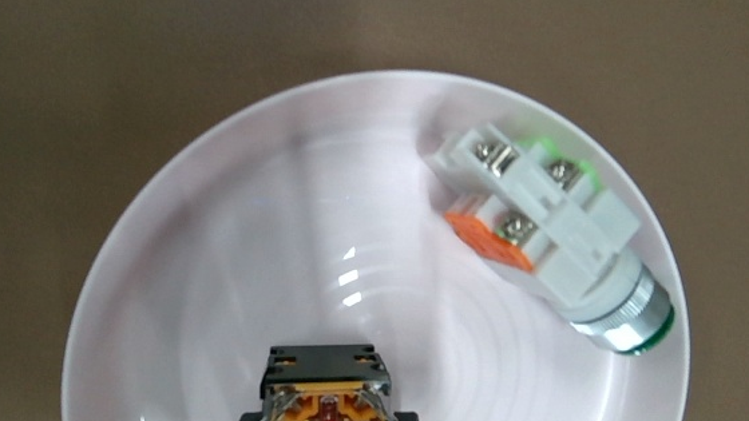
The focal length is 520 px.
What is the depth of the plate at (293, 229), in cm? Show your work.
Real size ≈ 17.4 cm
Edge pixels: (89, 274), (687, 315)
Apparent size = √((687 − 89)² + (315 − 274)²) = 599 px
Depth = focal length × real size / apparent size = 520 × 17.4 / 599 = 15.1 cm
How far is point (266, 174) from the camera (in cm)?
14.7
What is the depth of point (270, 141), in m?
0.14
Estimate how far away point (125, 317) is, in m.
0.14
